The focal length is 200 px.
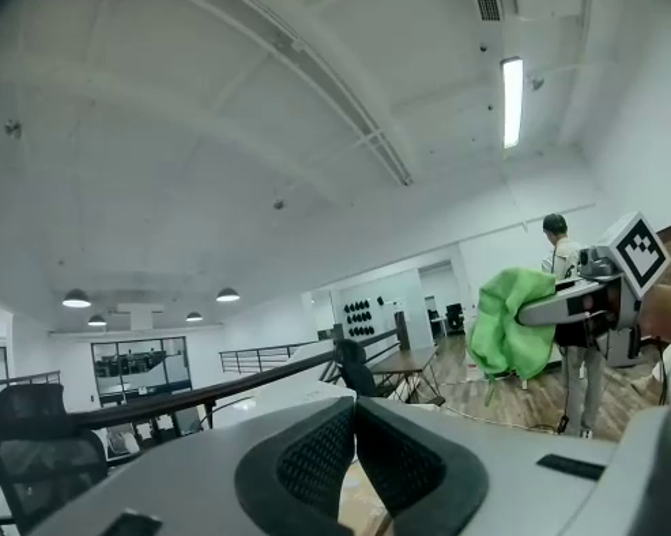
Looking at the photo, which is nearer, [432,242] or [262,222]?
[432,242]

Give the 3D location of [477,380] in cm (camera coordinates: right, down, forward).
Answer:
(214.5, 167.0, 241.5)

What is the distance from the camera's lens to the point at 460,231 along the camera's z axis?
9.742ft

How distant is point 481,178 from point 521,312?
12.395ft

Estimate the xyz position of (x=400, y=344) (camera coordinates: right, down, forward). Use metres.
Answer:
(1.051, 1.234, 3.051)

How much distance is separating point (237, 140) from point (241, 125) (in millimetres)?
231

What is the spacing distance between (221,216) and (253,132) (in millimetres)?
1811

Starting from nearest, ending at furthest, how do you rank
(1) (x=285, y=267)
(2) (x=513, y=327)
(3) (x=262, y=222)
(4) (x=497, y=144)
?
(2) (x=513, y=327)
(4) (x=497, y=144)
(3) (x=262, y=222)
(1) (x=285, y=267)

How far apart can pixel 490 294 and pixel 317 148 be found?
122.84 inches

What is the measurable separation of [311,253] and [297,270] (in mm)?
508

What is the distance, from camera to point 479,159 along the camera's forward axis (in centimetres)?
285.7

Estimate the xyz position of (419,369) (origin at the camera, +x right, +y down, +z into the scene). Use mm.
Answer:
(747, 893, 1591)

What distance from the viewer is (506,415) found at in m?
1.34

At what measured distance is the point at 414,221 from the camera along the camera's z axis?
3.39 m

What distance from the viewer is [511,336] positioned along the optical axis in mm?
169

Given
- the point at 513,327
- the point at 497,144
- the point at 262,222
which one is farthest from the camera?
the point at 262,222

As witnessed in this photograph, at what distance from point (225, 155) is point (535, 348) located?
333.6cm

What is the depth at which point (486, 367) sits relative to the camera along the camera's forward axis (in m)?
0.19

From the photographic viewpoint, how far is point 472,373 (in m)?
2.55

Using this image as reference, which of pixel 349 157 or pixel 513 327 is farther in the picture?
pixel 349 157

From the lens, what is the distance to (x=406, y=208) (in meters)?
3.49

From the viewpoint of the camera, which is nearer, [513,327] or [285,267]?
[513,327]

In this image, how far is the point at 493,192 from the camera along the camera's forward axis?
2.71m
